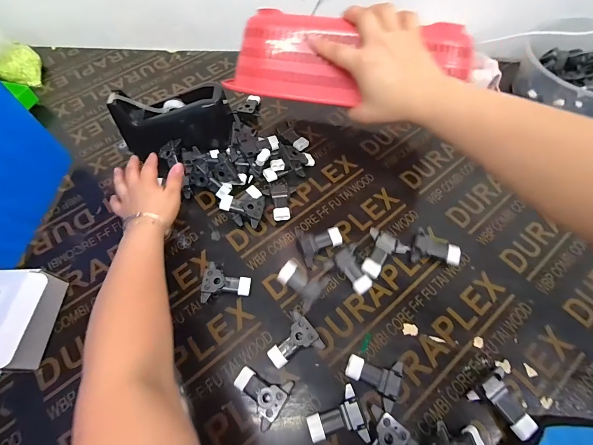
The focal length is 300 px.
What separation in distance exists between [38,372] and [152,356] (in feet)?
0.828

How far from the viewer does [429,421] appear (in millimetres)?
359

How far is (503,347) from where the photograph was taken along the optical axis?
1.294ft

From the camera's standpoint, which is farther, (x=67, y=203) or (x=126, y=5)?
(x=126, y=5)

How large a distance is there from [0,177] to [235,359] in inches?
17.02

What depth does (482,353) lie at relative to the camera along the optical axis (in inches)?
15.44

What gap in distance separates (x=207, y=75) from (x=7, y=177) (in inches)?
16.49

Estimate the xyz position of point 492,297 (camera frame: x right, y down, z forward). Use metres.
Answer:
(0.274, 0.104, 0.425)

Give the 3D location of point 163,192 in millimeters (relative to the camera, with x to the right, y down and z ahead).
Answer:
(-187, -42, 426)

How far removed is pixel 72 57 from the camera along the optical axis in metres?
0.741

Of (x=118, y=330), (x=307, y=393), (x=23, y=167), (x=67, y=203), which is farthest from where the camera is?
(x=67, y=203)

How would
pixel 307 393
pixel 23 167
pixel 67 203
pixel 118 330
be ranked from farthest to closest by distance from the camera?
pixel 67 203
pixel 23 167
pixel 307 393
pixel 118 330

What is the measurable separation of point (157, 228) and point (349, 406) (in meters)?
0.319

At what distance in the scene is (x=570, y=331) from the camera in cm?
40.3

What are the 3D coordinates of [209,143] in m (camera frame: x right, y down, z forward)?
(-0.159, -0.144, 0.556)

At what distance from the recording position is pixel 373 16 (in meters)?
0.317

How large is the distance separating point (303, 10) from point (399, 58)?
1.412 ft

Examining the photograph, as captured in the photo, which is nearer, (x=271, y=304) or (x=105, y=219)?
(x=271, y=304)

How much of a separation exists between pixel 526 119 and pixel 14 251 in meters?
0.678

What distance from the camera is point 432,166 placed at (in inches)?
21.18

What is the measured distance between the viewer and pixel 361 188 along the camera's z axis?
1.706ft

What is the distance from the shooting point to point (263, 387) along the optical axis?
0.359m
